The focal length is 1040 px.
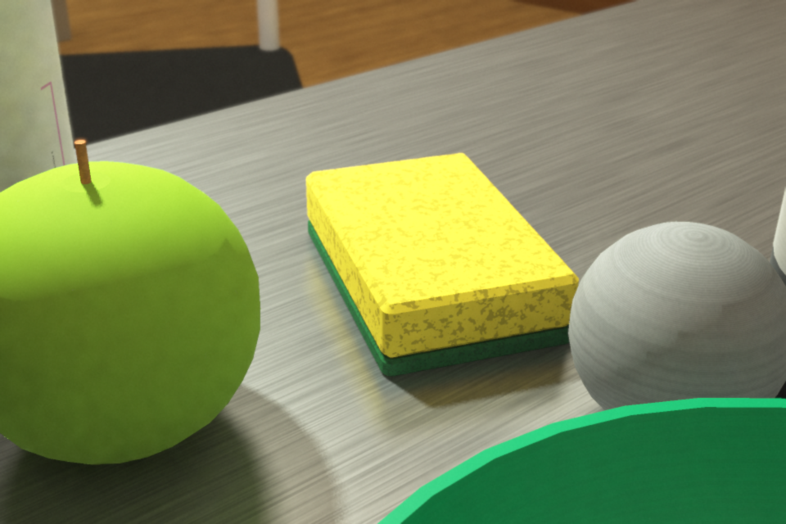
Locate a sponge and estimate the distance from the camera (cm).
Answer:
[436,264], 30.8 cm

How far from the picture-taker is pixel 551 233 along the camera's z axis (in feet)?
1.231

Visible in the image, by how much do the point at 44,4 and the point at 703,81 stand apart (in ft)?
1.065

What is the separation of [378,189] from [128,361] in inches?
5.54

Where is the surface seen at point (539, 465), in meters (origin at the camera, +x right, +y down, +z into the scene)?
(0.028, 0.039, 0.198)

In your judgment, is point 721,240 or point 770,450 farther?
point 721,240

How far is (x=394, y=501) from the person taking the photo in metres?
0.256

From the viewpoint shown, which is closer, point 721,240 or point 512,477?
point 512,477

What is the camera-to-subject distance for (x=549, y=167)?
16.69 inches

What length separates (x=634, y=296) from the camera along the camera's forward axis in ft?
0.819

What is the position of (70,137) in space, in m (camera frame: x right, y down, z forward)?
(-0.107, -0.041, 0.344)

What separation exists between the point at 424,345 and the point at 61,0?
279.9cm

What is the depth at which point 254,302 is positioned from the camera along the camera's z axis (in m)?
0.257

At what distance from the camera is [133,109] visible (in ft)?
4.119

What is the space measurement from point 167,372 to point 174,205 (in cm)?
4.0

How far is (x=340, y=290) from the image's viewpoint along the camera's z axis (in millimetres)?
336

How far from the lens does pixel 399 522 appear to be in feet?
0.587

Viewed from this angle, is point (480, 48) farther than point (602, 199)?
Yes
